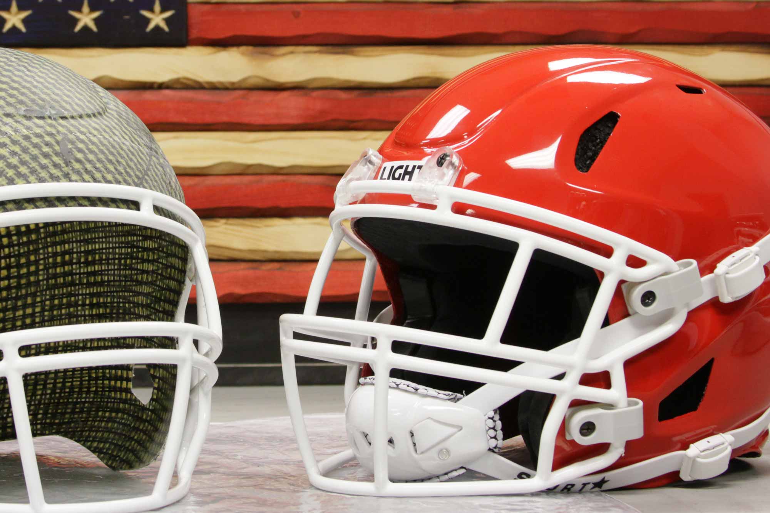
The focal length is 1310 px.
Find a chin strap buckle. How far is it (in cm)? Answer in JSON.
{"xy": [739, 274], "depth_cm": 75.6}
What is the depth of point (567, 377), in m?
0.73
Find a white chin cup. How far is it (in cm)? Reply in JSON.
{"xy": [415, 433], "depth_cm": 74.8}
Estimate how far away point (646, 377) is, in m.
0.76
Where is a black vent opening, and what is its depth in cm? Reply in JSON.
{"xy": [686, 394], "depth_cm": 79.0}
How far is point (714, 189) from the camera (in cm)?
76.5
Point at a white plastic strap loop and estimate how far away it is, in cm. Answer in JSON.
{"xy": [665, 289], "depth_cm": 73.9}
